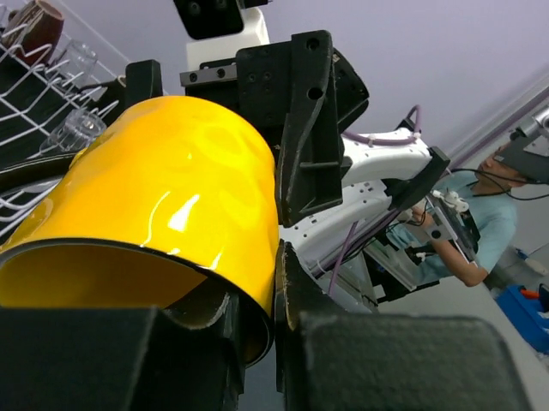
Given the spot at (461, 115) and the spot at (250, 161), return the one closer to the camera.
spot at (250, 161)
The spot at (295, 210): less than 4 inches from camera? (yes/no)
No.
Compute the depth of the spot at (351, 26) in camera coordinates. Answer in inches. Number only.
25.3
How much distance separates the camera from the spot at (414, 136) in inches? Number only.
18.8
